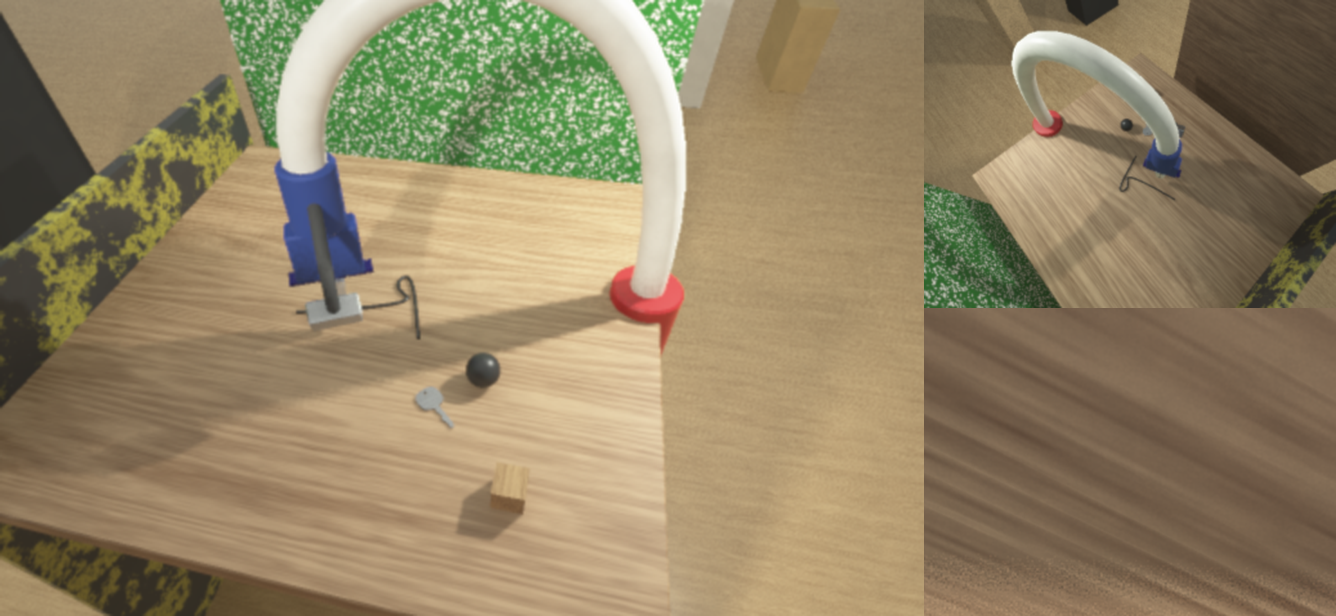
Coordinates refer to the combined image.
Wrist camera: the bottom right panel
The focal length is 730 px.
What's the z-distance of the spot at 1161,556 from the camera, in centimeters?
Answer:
around 12.9 centimeters
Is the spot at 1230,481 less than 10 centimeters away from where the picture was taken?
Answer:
nope
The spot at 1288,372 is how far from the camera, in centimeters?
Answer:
around 11.5 centimeters
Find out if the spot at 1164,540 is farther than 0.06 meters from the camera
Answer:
yep
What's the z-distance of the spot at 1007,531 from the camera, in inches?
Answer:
around 5.1 inches
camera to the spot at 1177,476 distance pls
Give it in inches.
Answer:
around 4.8 inches
